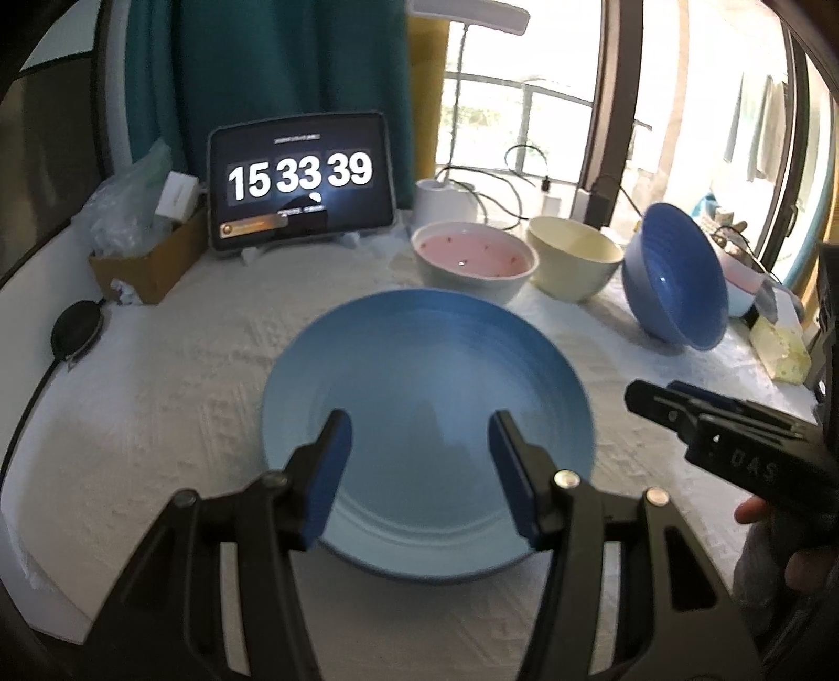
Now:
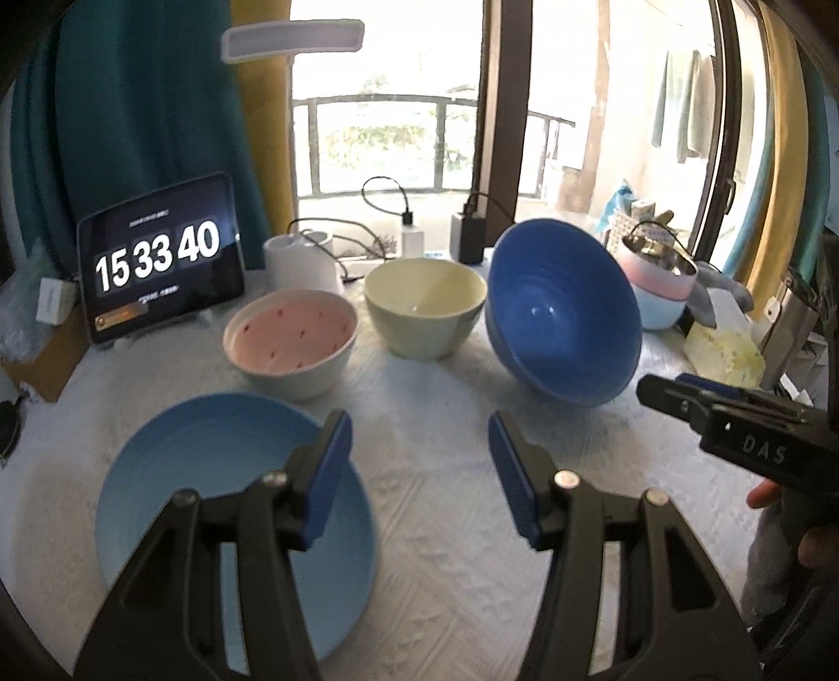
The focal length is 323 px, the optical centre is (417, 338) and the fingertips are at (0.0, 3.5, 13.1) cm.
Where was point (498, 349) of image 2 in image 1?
[630, 300]
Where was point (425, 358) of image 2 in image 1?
[568, 299]
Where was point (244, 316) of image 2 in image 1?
[420, 235]
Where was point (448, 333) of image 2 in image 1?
[595, 281]
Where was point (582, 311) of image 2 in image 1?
[685, 287]
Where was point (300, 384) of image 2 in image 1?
[495, 293]
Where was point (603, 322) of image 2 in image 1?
[700, 298]
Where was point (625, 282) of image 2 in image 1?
[719, 268]
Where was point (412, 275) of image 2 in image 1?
[557, 232]
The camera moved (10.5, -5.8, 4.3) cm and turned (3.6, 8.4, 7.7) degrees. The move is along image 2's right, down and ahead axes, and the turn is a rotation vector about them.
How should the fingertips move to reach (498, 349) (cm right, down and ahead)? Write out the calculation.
Match in image 1: (630, 300)
Lens distortion: too large to triangulate
Depth by eye ≈ 24.2 cm
Right of the camera ≈ 6.2 cm
Down from the camera ≈ 0.9 cm
Offset = (right, down, depth) - fingertips = (6.2, 0.9, 24.2) - (0.0, 3.5, 13.1) = (6.2, -2.6, 11.1) cm
If I closed now, would that point be between the fingertips? no
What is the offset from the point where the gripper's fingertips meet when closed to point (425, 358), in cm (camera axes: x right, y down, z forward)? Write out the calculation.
Match in image 1: (568, 299)
Lens distortion: too large to triangulate
Depth by eye ≈ 29.6 cm
Right of the camera = (x - centre x) · depth / focal length = (425 - 417) · 29.6 / 323 = 0.7 cm
Down from the camera = (y - centre y) · depth / focal length = (358 - 338) · 29.6 / 323 = 1.8 cm
Offset = (right, down, depth) - fingertips = (0.7, 1.8, 29.6) - (0.0, 3.5, 13.1) = (0.7, -1.7, 16.5) cm
If I closed now, would that point be between the fingertips? no
